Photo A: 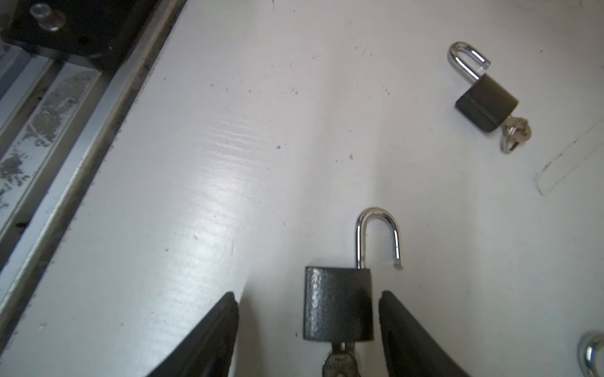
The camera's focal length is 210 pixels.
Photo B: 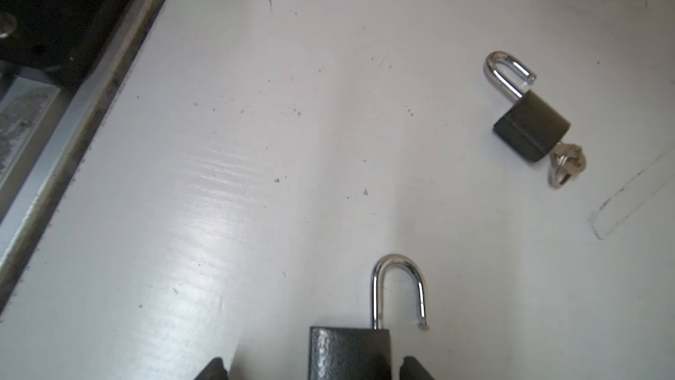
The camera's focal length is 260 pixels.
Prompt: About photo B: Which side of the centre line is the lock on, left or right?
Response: right

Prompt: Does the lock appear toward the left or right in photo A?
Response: right

